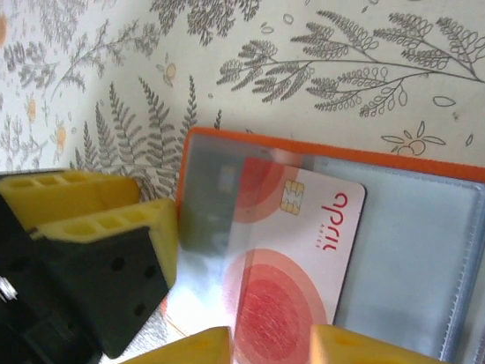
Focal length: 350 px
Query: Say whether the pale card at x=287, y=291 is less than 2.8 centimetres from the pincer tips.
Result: no
